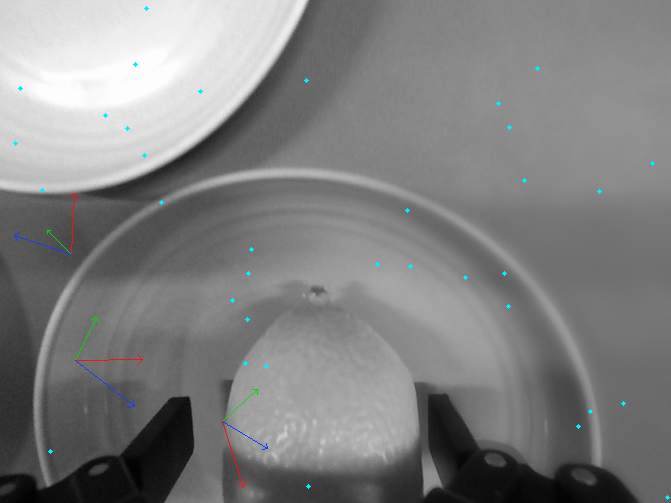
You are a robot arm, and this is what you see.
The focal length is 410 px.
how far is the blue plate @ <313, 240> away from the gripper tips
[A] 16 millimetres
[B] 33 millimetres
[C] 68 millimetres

[C]

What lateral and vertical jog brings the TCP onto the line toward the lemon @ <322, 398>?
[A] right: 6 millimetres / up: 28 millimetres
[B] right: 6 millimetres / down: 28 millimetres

[A]

